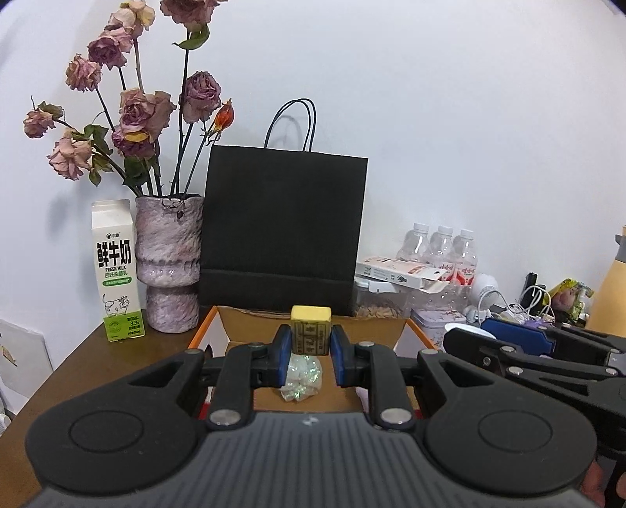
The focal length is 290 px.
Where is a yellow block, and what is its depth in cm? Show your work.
Location: (312, 323)
Edges: (309, 354), (312, 306)
Apparent size = sqrt((312 - 309)^2 + (354 - 306)^2) = 48 px
Real size ≈ 2.5 cm
Depth = focal length * real size / apparent size = 290 * 2.5 / 48 = 15.1 cm
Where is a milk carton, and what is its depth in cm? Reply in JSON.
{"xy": [112, 219], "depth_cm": 37.8}
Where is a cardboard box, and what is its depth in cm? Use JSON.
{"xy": [227, 327], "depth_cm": 45.7}
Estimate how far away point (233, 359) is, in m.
0.09
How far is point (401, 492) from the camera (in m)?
0.04
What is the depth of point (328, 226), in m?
0.45
